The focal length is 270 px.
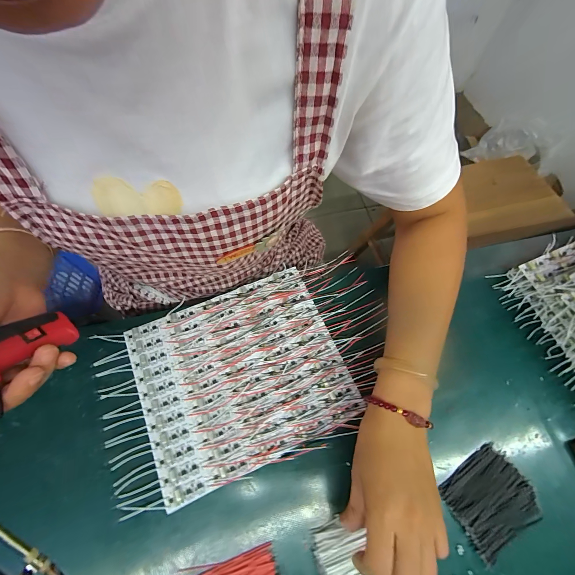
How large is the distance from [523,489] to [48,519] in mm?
474

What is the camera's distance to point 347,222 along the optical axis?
51.60 inches

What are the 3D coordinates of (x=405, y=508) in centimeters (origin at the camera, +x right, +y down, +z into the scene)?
(9.1, 17.0, 20.3)

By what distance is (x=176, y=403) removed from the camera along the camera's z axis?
29.7cm

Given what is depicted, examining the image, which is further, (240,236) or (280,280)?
(280,280)

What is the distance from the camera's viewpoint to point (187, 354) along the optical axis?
315 millimetres

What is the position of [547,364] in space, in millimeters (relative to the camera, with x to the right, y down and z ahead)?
(326, 97, 340)

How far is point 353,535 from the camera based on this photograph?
256mm

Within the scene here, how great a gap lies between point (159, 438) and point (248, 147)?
0.301 metres

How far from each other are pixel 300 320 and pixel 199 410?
0.157 metres

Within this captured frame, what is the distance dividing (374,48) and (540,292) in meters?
0.374

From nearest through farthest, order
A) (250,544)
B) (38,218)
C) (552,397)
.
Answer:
(38,218), (250,544), (552,397)

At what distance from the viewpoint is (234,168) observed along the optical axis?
0.647 ft

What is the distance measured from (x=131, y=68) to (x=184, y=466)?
13.15 inches

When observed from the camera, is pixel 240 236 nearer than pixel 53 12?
No

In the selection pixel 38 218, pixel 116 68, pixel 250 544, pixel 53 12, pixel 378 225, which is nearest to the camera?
pixel 53 12

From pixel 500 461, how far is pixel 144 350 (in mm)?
423

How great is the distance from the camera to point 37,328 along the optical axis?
0.729 feet

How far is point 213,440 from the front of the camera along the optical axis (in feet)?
0.926

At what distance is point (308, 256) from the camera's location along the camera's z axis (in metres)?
0.506

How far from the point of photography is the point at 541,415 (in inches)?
12.65

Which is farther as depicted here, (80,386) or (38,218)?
(80,386)

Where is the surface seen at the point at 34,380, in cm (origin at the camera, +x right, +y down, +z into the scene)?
(-19.2, 7.1, 19.7)
